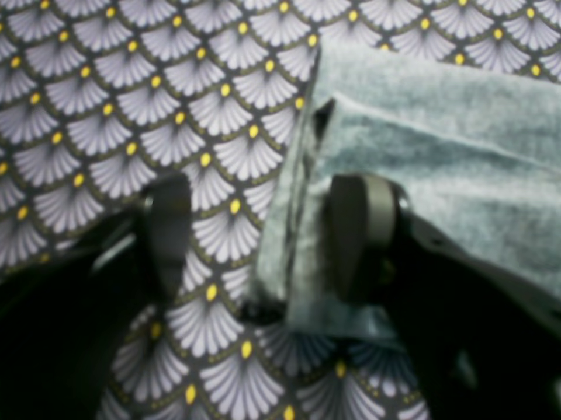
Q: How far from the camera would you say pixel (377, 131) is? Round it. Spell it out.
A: Five inches
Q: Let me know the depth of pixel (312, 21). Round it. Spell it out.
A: Seven inches
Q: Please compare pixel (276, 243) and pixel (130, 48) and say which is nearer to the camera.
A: Pixel (276, 243)
